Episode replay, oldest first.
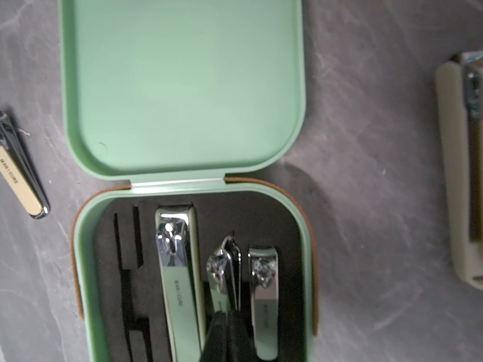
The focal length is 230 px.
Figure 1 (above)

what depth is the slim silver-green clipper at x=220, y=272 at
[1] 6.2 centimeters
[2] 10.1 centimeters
2
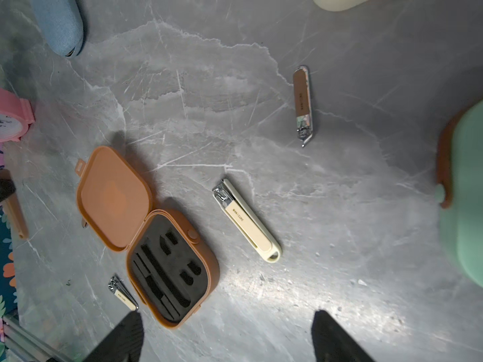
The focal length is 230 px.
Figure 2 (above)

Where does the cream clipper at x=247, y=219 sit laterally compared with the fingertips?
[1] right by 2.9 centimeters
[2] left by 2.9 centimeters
1
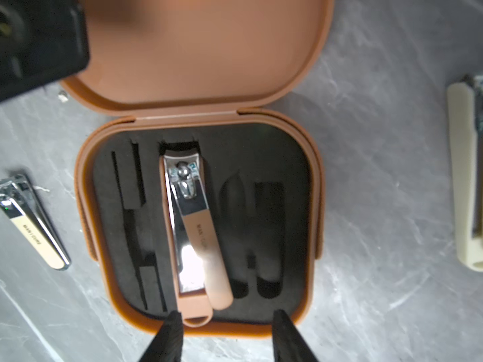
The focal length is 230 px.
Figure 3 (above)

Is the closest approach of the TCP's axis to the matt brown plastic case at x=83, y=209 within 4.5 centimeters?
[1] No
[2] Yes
1
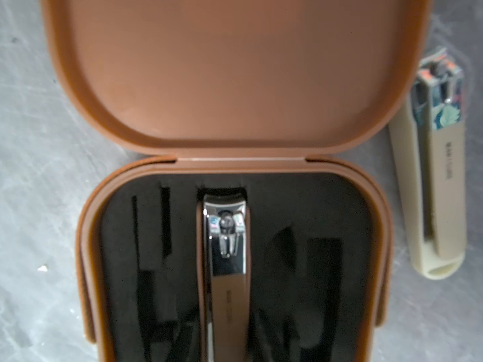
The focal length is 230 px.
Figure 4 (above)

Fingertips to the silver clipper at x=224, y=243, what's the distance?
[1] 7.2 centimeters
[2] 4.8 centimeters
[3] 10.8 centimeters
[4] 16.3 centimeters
2
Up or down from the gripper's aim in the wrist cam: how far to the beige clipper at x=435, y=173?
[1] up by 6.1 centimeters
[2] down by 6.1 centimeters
1
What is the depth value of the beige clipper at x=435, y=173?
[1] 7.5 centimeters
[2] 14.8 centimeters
1
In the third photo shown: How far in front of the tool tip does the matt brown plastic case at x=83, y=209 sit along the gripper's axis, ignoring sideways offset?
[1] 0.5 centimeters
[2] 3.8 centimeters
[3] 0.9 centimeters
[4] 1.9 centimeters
2
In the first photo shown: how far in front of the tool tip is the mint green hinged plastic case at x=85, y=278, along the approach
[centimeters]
2.4 centimeters.
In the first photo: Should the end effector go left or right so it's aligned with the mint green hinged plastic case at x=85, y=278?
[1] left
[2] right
1
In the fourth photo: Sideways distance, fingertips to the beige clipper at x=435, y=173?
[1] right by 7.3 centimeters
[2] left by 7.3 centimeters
1
